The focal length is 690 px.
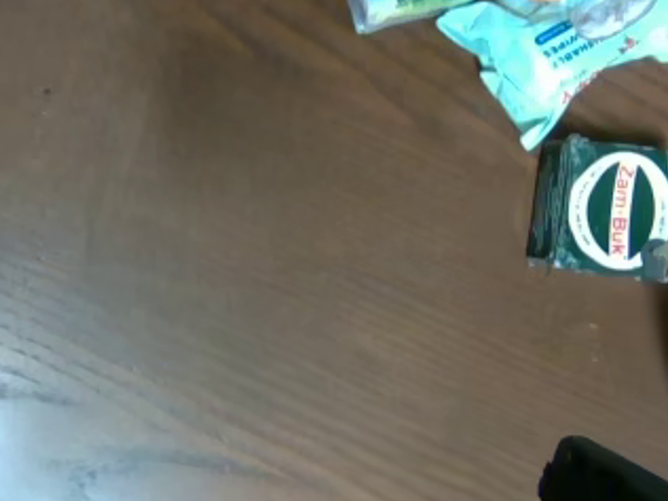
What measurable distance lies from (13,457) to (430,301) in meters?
0.21

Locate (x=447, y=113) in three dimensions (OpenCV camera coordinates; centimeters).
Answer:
(5.3, -6.7, 35.0)

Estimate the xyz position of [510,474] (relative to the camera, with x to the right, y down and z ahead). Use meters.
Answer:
(0.086, 0.113, 0.371)

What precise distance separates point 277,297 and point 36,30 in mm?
166

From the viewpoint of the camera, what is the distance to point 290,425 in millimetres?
335

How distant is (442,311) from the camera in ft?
1.16

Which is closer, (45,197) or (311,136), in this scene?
(45,197)

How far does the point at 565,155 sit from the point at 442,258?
0.07 meters

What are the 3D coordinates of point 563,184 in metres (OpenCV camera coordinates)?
(0.106, -0.031, 0.350)

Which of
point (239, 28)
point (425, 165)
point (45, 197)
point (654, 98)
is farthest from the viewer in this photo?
point (654, 98)

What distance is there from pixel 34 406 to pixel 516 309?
0.787ft

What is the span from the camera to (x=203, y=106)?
314mm

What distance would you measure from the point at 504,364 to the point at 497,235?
0.213ft

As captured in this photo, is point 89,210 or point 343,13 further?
point 343,13

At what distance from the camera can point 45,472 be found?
30.0 cm

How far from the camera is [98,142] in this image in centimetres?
30.0

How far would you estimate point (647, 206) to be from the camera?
14.06 inches

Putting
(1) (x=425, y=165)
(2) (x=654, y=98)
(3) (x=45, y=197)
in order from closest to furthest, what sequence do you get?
(3) (x=45, y=197)
(1) (x=425, y=165)
(2) (x=654, y=98)

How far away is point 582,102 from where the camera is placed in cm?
37.1

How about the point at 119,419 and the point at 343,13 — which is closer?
the point at 119,419

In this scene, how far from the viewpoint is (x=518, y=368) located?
0.37 meters

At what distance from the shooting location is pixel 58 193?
0.30m

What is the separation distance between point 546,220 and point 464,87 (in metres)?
0.08
